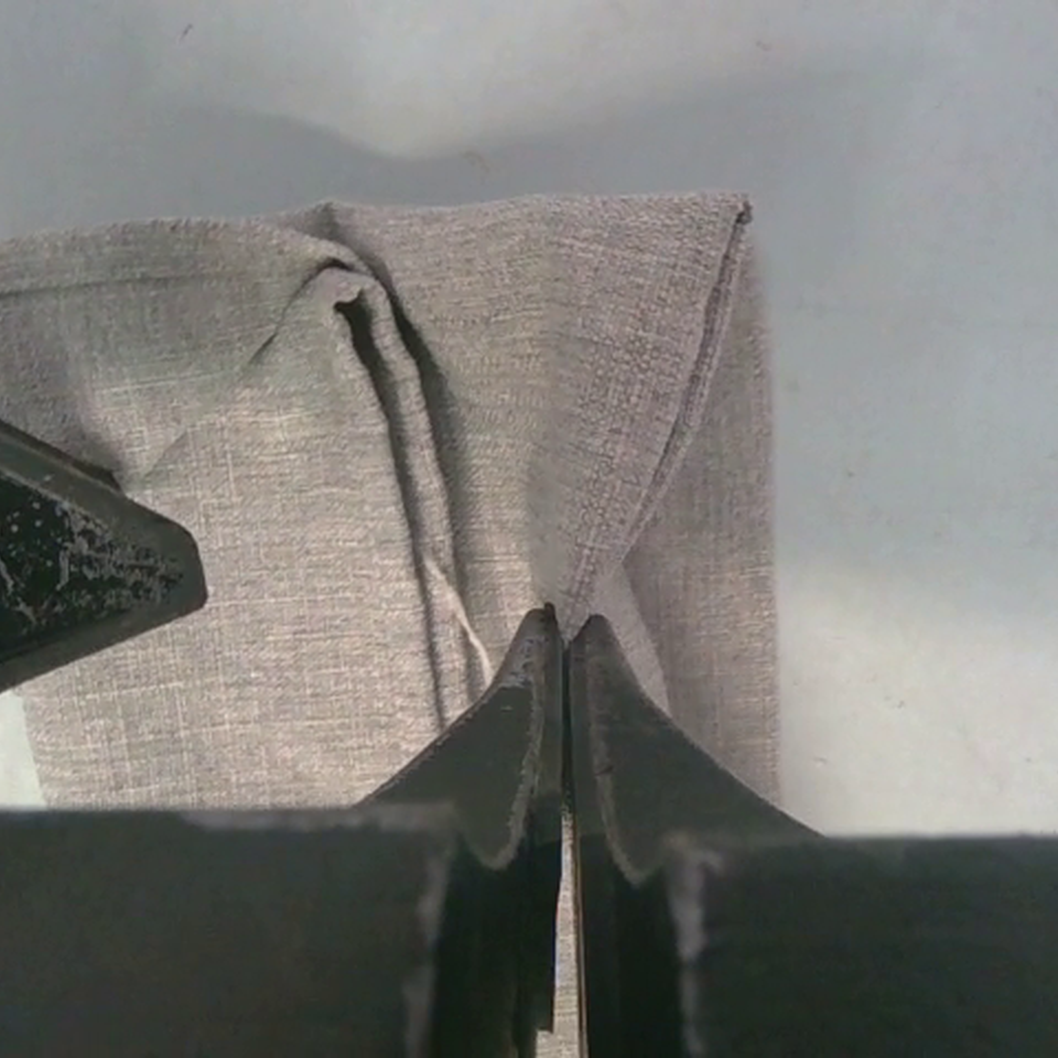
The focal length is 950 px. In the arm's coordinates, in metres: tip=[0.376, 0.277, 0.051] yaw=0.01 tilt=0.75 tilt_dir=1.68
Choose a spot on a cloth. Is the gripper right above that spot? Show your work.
Cloth: pixel (428, 402)
Spot straight below the gripper: (586, 586)
Gap right in the image ≈ -0.029 m
Gap up in the image ≈ 0.036 m
Image right, in the arm's axes = (cos(yaw), sin(yaw)) = (cos(0.01), sin(0.01)) = (1.000, 0.010)
Image up, in the arm's axes = (-sin(yaw), cos(yaw)) = (-0.010, 1.000)
Move = gap right × image right + gap up × image up = -0.029 × (1.000, 0.010) + 0.036 × (-0.010, 1.000) = (-0.029, 0.036) m
Target = tip + move = (0.376, 0.277) + (-0.029, 0.036) = (0.347, 0.313) m
Distance to move = √((-0.029)² + 0.036²) = 0.046 m
Lined up (within 0.02 m)? 0.046 ≥ 0.02, so no
